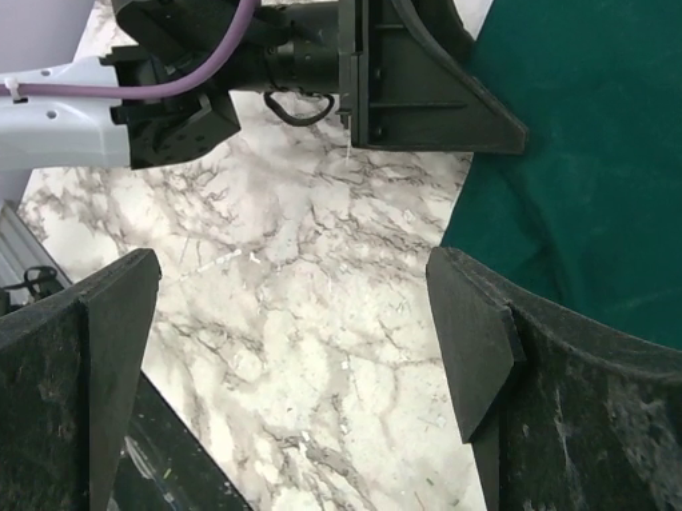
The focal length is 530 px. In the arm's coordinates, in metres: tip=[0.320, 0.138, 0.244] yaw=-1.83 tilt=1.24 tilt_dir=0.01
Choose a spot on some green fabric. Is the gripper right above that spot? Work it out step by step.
Green fabric: at (609, 43)
Where the gripper would land: (527, 299)
Offset right in the image ≈ 0.073 m
Offset up in the image ≈ 0.120 m
Image right, in the arm's axes = (cos(yaw), sin(yaw)) = (cos(-1.83), sin(-1.83)) = (-0.256, -0.967)
Image up, in the arm's axes = (-sin(yaw), cos(yaw)) = (0.967, -0.256)
Move = offset right * image right + offset up * image up = 0.073 * (-0.256, -0.967) + 0.120 * (0.967, -0.256) = (0.097, -0.101) m
New position = tip + move = (0.320, 0.138) + (0.097, -0.101) = (0.417, 0.037) m
Distance to move = sqrt(0.097^2 + (-0.101)^2) = 0.140 m
Lined up (within 0.02 m)? 0.140 >= 0.02, so no
